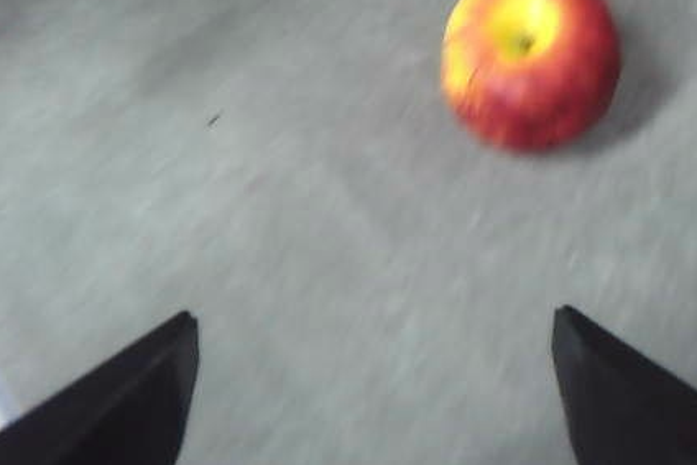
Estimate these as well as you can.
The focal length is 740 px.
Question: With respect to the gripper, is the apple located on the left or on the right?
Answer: Right

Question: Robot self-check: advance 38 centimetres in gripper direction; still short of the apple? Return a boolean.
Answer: False

